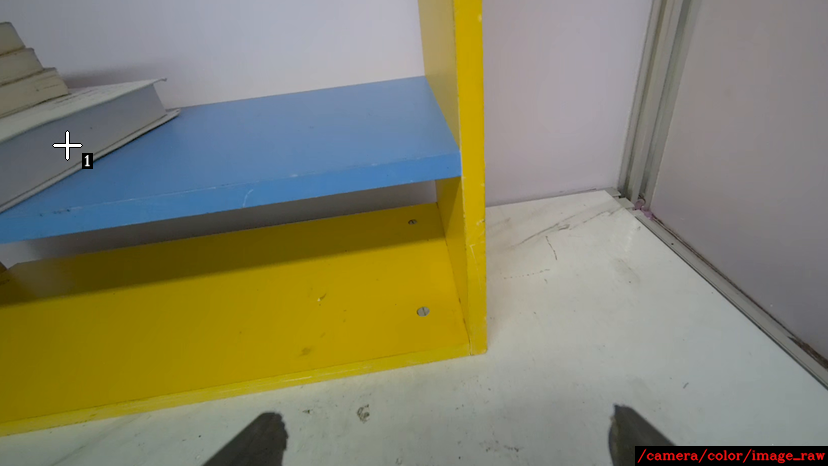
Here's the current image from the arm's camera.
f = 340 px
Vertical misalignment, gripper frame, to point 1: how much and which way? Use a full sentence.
In tool coordinates, the vertical delta from the gripper's pointing axis to point 1 is 43 millimetres up.
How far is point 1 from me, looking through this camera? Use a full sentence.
Seen from the camera, point 1 lies at a depth of 190 millimetres.
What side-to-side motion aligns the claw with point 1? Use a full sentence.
Lining my fingers up with point 1 takes a sideways move of 208 millimetres left.
